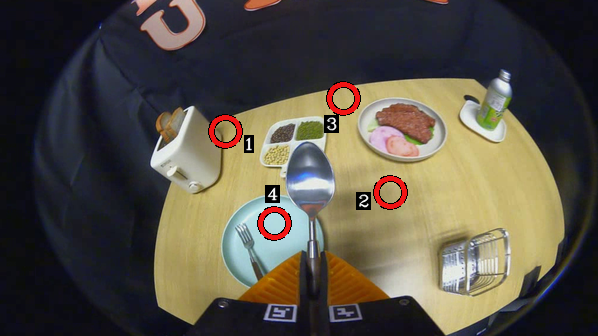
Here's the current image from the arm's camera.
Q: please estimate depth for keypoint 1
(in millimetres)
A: 646 mm
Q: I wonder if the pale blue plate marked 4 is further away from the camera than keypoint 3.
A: No
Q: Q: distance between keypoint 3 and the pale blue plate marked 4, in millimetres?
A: 456 mm
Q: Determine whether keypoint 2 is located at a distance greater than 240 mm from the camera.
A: Yes
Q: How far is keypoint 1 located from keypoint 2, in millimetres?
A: 571 mm
